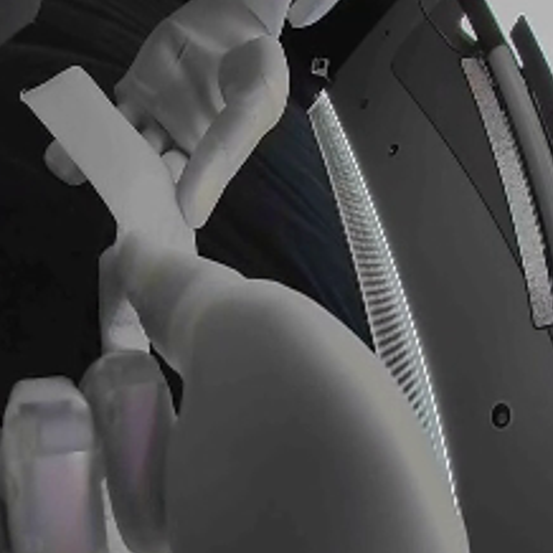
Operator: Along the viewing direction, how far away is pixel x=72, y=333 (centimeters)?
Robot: 63.1 cm
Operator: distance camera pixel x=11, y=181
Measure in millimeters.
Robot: 663 mm
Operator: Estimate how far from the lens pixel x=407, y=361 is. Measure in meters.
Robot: 1.551 m
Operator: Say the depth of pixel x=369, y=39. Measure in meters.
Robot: 2.733 m
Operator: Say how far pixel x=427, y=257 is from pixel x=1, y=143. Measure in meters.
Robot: 1.799 m
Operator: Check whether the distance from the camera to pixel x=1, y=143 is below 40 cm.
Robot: No
